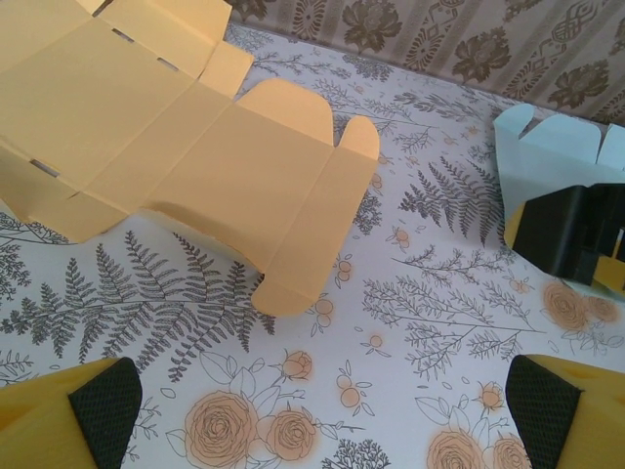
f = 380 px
> How far must the arm move sideways so the gripper is aligned with the paper box near [122, 122]? Answer in inches. Reply in plain English.
The side-to-side move that centers the gripper on the paper box near [122, 122] is 6.1 inches left.
> Suppose you drive the end effector forward by 6 inches. Would you still come up short of the paper box near [122, 122]? (yes/no)
Yes.
